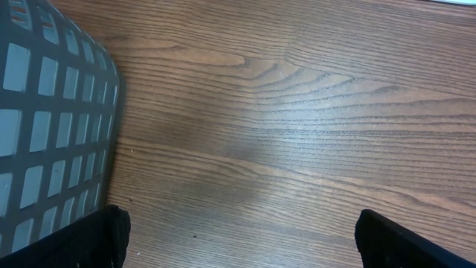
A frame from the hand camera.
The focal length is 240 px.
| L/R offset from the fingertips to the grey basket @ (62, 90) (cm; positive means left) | 12 |
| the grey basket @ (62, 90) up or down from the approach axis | up |
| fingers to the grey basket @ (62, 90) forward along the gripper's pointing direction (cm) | 9 |
